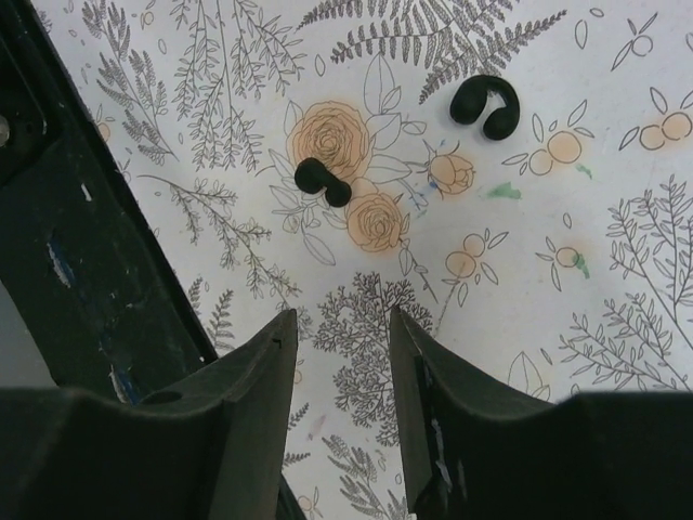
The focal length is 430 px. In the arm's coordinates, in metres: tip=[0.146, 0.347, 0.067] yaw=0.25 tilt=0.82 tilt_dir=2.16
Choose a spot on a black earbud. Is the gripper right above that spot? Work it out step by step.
Black earbud: at (468, 105)
Going straight down, the gripper lands at: (382, 293)
Offset right in the image ≈ 0.038 m
Offset up in the image ≈ 0.078 m
Image right, in the arm's axes = (cos(yaw), sin(yaw)) = (cos(0.25), sin(0.25)) = (0.969, 0.247)
Image up, in the arm's axes = (-sin(yaw), cos(yaw)) = (-0.247, 0.969)
Move = offset right × image right + offset up × image up = 0.038 × (0.969, 0.247) + 0.078 × (-0.247, 0.969) = (0.018, 0.085) m
Goal = tip + move = (0.146, 0.347) + (0.018, 0.085) = (0.164, 0.432) m
Distance to move = √(0.018² + 0.085²) = 0.087 m
Lined up (within 0.02 m)? 0.087 ≥ 0.02, so no
